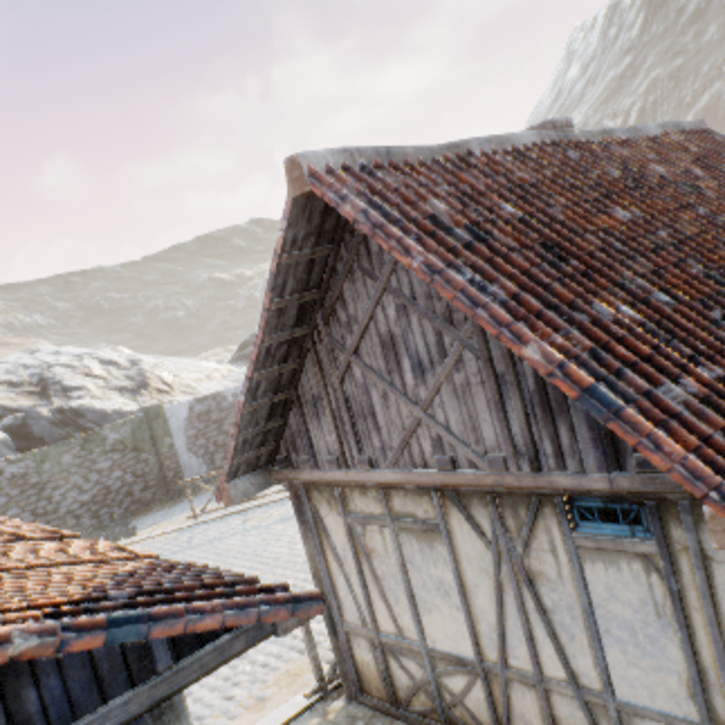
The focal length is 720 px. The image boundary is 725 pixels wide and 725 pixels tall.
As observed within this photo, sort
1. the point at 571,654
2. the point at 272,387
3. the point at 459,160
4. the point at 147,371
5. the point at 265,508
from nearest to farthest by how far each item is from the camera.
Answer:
the point at 571,654
the point at 459,160
the point at 272,387
the point at 265,508
the point at 147,371

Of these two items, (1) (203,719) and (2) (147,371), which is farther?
(2) (147,371)

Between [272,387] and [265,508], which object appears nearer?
[272,387]

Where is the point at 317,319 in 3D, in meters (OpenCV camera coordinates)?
(-0.46, -0.44, 7.20)

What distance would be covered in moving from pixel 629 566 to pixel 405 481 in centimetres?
210

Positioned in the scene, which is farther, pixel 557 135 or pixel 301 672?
pixel 301 672

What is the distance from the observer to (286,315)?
6.94m

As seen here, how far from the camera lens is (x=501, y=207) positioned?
631 cm

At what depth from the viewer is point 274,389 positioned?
7.64 m

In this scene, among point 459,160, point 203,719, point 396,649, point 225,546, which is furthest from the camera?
point 225,546

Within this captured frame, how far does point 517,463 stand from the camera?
579 centimetres

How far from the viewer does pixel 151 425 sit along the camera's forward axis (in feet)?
79.3

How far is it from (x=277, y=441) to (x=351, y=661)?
289cm

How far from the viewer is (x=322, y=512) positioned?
28.0ft

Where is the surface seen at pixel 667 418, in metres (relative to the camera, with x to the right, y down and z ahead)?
(1.83, 0.33, 4.34)

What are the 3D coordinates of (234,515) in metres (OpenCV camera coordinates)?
(-3.54, 4.17, 19.84)

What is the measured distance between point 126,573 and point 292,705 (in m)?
4.99

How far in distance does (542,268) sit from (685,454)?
1945 mm

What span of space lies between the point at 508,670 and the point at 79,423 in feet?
72.3

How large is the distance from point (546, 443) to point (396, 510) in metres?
2.41

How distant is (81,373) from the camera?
32.5 m

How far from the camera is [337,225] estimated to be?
659 centimetres

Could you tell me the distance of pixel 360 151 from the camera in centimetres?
621
